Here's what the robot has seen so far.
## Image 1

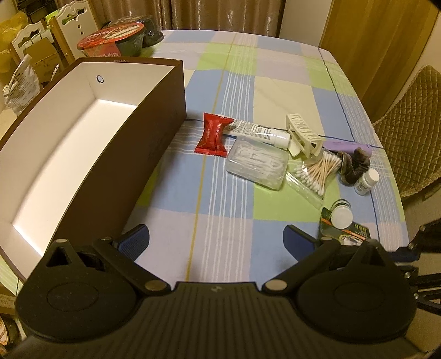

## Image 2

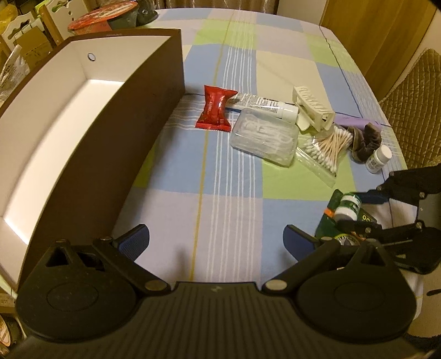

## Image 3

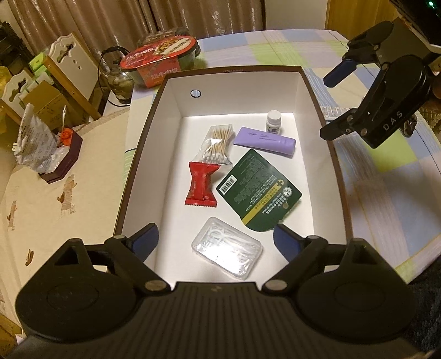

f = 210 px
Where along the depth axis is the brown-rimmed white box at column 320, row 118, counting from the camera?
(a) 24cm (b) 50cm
(a) 24cm
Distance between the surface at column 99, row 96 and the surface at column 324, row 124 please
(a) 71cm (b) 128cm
(b) 128cm
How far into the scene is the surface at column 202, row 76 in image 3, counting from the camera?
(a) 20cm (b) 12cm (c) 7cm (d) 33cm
(d) 33cm
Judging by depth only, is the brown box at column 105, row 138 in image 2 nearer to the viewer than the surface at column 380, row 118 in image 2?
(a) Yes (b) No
(a) Yes
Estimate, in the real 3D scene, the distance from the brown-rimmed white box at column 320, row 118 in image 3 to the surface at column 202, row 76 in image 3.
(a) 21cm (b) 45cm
(a) 21cm
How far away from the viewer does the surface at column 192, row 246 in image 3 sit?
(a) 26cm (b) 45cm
(a) 26cm
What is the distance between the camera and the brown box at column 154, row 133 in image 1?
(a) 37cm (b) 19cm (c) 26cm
(c) 26cm
